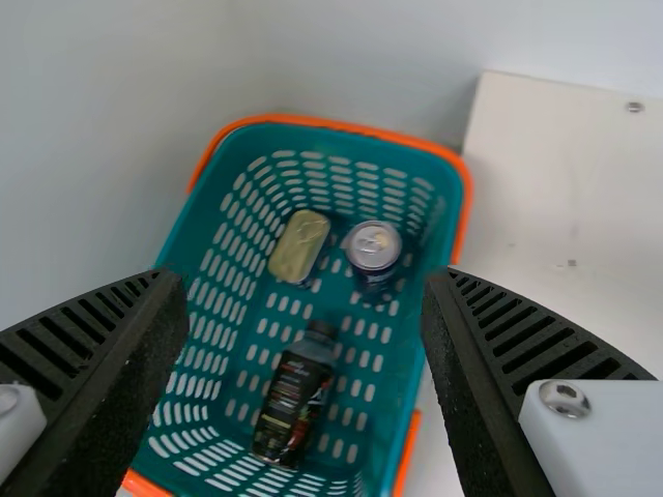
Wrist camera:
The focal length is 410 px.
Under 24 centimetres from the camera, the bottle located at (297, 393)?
no
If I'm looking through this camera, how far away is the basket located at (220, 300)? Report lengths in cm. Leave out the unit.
47.8
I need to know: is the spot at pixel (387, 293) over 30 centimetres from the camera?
yes
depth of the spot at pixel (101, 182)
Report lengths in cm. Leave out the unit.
42.7
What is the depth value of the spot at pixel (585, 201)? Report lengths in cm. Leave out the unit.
41.4
